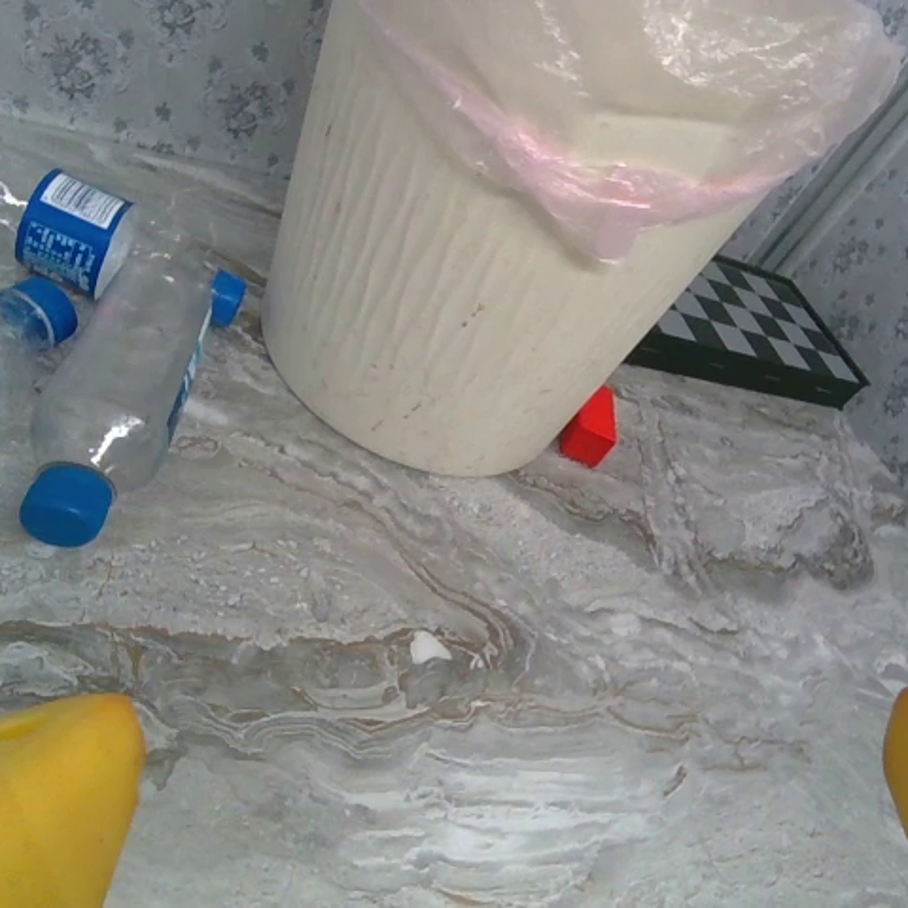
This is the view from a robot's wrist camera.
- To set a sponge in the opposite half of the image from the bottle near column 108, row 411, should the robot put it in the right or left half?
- right
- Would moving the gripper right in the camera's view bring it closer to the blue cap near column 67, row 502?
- no
